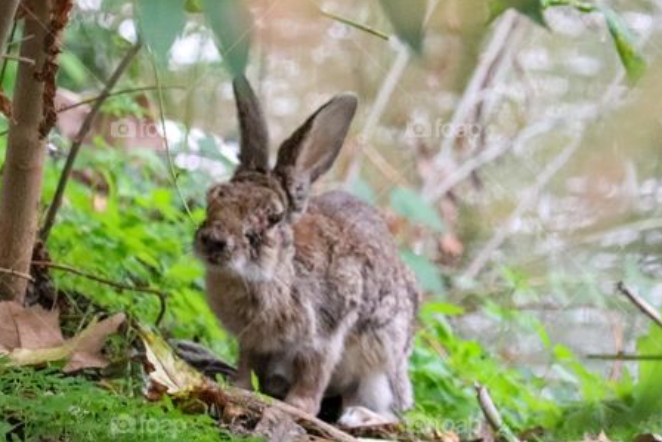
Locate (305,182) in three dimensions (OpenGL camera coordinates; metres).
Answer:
(-0.09, 0.13, -5.01)

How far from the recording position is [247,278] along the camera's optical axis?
491 centimetres

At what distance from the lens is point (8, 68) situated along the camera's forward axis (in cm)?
538

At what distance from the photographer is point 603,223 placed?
4815 mm

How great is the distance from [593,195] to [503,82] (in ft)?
8.73

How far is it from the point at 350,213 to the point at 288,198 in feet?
2.15

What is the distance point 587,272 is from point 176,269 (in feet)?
8.41

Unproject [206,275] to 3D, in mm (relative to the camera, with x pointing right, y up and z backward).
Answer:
(-427, -187, -5045)

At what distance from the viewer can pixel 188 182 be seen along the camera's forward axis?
638cm

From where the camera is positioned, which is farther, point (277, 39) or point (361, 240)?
point (361, 240)

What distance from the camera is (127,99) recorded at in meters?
6.15

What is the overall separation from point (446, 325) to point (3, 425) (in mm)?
3780

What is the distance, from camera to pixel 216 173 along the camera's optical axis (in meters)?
7.14

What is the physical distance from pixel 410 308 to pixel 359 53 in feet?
6.76

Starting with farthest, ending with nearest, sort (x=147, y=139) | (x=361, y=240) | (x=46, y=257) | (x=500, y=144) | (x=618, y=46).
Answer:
(x=500, y=144) → (x=147, y=139) → (x=361, y=240) → (x=46, y=257) → (x=618, y=46)

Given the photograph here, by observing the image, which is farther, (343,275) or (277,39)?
(343,275)

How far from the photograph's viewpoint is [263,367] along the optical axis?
5050 millimetres

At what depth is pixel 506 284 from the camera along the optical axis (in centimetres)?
776

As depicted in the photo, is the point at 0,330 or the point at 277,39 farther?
the point at 0,330

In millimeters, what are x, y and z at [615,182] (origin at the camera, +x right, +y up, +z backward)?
(888, 119, -4506)

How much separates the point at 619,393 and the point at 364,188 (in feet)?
9.39

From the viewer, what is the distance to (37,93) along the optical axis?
4.00 m

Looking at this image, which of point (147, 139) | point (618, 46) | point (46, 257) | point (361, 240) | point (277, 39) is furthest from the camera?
point (147, 139)
